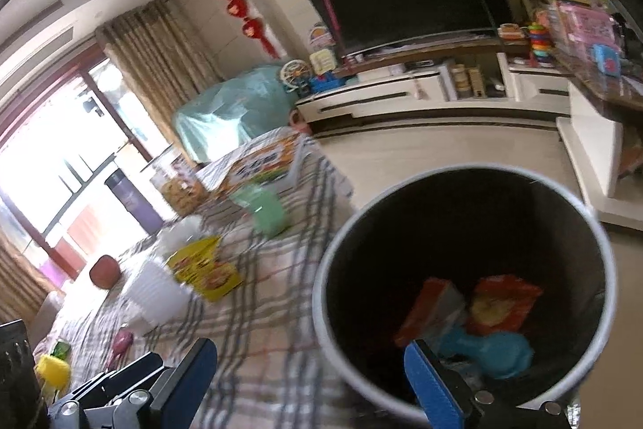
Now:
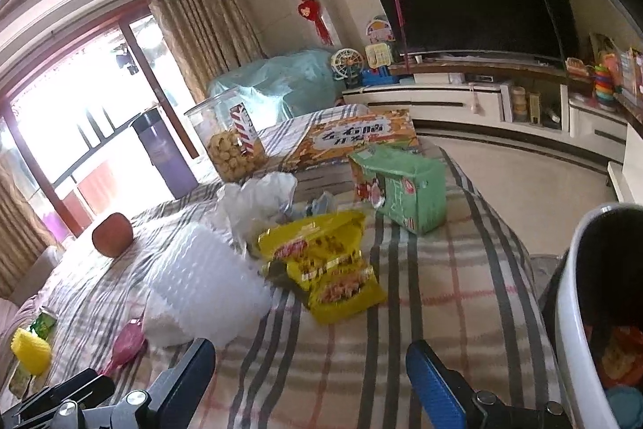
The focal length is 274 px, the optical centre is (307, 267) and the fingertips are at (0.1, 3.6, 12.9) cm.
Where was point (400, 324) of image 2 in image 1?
[246, 295]
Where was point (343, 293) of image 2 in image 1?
[218, 282]
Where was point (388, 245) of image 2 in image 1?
[249, 249]
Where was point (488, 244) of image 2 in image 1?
[302, 236]
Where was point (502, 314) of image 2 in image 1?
[290, 280]
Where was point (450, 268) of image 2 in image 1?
[274, 257]
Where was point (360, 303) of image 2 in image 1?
[229, 286]
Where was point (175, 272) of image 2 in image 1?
[135, 287]
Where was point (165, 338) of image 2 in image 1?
[141, 329]
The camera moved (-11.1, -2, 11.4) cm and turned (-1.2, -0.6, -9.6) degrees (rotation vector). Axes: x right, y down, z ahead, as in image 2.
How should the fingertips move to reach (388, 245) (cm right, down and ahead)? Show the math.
Same point in image 1: (249, 249)
Lens distortion: small
Without the rotation = (249, 249) rotated by (1.2, 0.6, 9.6) degrees = (256, 234)
Disparity in x = 256 - 388 = -132 px
Pixels from centre = 256 - 307 = -51 px
Depth = (focal length × move right - pixels from centre × move ahead) / disparity = (274 × (-11.1) - (-51) × 11.4) / (-132) = (-3041.4 - (-581.4)) / (-132) = -2460 / (-132) = 18.6 cm
Right of the camera = (x - centre x) × depth / focal length = (388 - 307) × 18.6 / 274 = 5.5 cm
Down from the camera = (y - centre y) × depth / focal length = (245 - 267) × 18.6 / 274 = -1.5 cm
From the fingertips = (right, down, depth) - fingertips = (5.5, -1.5, 18.6) - (0.1, 3.6, 12.9) = (5.4, -5.1, 5.7) cm
Would the fingertips close on that exact spot? no
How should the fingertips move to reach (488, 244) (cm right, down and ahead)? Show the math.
Same point in image 1: (302, 236)
Lens distortion: too large to triangulate
Estimated depth ≈ 14.4 cm
Right of the camera ≈ 11.4 cm
Down from the camera ≈ -1.5 cm
From the fingertips = (right, down, depth) - fingertips = (11.4, -1.5, 14.4) - (0.1, 3.6, 12.9) = (11.3, -5.1, 1.5) cm
Would the fingertips close on that exact spot? no
